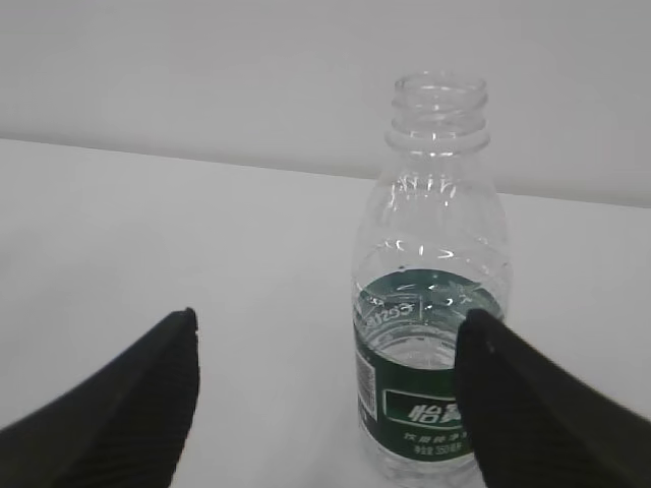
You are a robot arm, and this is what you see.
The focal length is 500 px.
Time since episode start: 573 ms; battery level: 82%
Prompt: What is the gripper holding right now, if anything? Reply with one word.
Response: Nothing

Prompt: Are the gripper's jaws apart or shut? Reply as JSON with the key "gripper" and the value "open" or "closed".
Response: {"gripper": "open"}

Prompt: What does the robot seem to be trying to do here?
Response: Pick up the bottle

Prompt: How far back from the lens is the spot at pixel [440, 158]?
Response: About 6.4 inches.

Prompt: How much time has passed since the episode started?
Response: 573 ms

